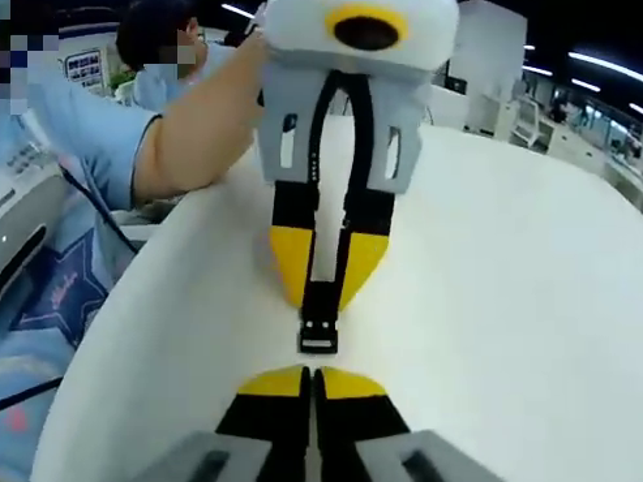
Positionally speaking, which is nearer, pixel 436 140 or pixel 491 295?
pixel 491 295

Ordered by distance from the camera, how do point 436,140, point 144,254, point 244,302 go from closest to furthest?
point 244,302, point 144,254, point 436,140

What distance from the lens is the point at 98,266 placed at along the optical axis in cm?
18.7

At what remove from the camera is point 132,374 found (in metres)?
0.111

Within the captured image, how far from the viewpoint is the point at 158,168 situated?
23.4 centimetres

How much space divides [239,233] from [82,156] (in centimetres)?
18.6

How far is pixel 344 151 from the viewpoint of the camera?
374 millimetres

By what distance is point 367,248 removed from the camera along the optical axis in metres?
0.134

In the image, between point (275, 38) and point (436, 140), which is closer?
point (275, 38)

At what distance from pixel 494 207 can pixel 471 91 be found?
4122 millimetres

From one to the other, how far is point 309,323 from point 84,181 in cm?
23.8

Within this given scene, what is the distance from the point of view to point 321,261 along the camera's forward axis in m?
0.192

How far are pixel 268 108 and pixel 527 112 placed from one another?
3.194 metres

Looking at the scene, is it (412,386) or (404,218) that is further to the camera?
(404,218)

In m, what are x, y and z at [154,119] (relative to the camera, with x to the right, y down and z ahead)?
(-0.172, -0.129, 0.230)

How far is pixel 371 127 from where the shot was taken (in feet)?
0.400

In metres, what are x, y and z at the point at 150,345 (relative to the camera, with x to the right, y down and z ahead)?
(-0.097, 0.059, 0.127)

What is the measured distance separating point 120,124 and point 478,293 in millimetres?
350

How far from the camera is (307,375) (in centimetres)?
10.2

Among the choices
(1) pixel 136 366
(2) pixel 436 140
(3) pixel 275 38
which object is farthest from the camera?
(2) pixel 436 140

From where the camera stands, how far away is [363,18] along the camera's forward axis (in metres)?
0.066

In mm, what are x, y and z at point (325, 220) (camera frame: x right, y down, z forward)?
(3, -17, 233)

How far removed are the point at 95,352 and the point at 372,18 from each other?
211mm
